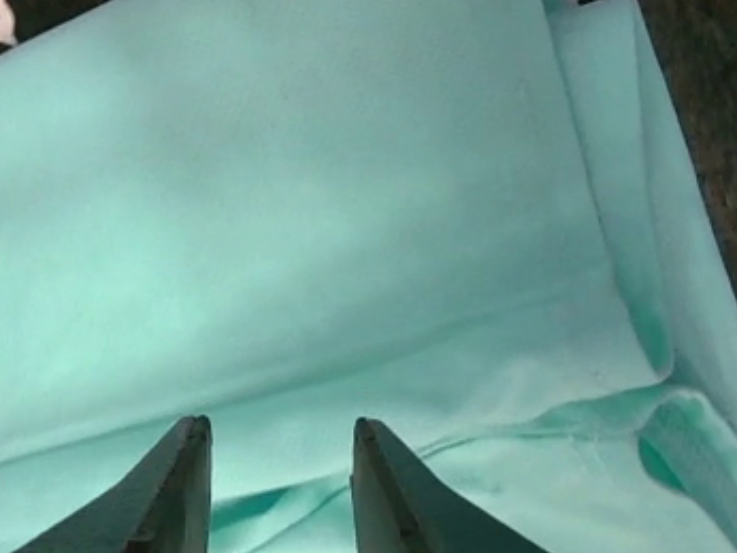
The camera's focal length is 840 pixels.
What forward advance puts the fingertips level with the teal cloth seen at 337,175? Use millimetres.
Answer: ~71 millimetres
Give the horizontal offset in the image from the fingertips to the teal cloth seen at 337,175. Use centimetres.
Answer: Right: 1.4 centimetres
